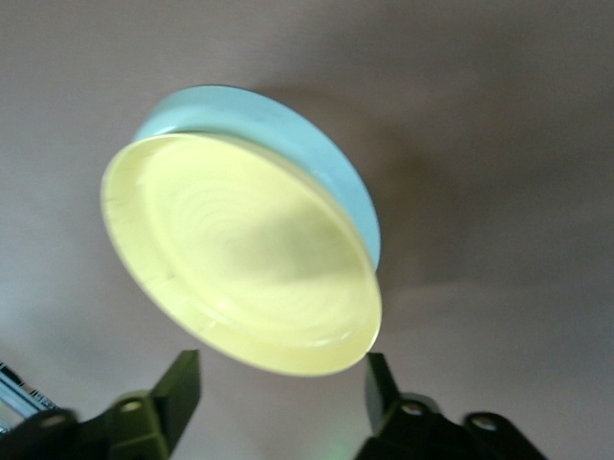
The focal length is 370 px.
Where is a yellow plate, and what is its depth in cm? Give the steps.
Pixel: (233, 240)
Endpoints: (113, 159), (373, 339)
Apparent span = sqrt((373 - 113)**2 + (339 - 159)**2) = 316 px
Real span ~ 19.1 cm
Distance = focal length * real span / apparent span = 370 * 19.1 / 316 = 22.4 cm
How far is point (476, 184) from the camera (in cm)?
17.9
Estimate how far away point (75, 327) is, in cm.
51.9
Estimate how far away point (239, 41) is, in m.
0.183
